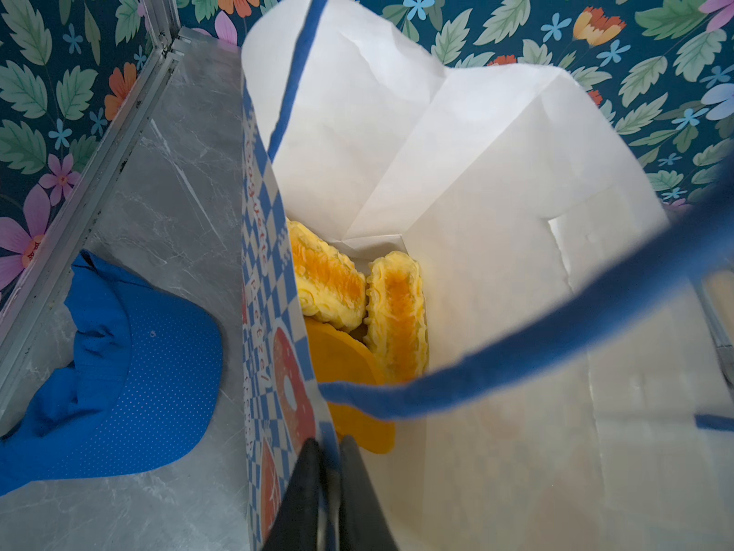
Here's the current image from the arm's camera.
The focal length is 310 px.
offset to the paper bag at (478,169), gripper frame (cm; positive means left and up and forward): [-10.5, 5.5, 16.1]
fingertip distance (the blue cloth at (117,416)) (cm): 27.7
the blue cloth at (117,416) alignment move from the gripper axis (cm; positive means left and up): [19.3, -14.2]
